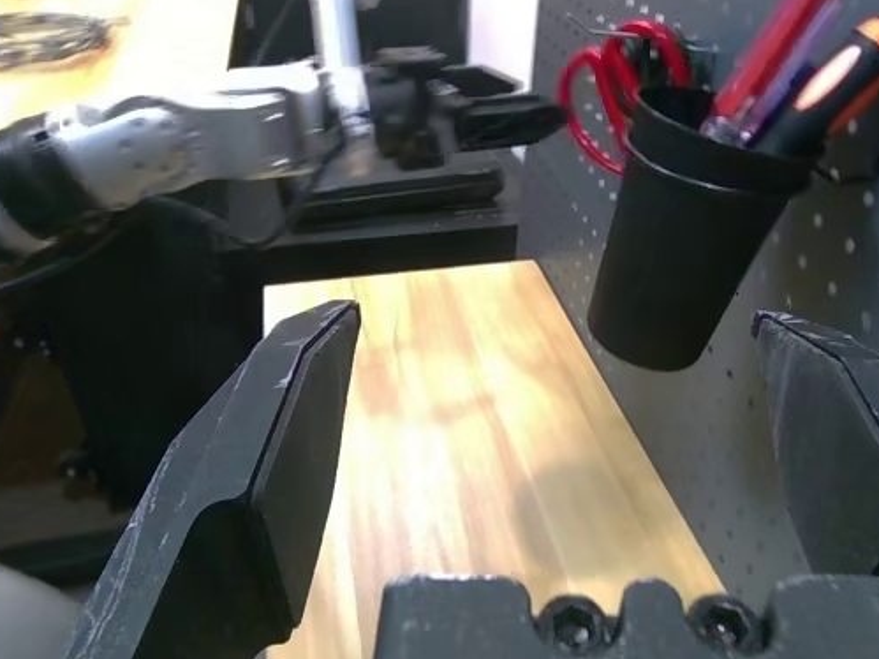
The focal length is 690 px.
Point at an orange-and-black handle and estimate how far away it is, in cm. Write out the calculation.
Position in the image: (876, 50)
Opposite edges: (814, 74), (857, 113)
Span in pixels = √((857 - 814)² + (113 - 74)²) = 58 px
Real span ≈ 2.3 cm
Depth = focal length × real span / span in pixels = 690 × 2.3 / 58 = 27.4 cm
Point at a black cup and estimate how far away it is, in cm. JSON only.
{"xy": [700, 203], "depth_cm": 27.8}
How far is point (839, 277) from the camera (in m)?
0.33
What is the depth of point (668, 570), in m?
0.47
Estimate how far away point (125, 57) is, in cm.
92.2
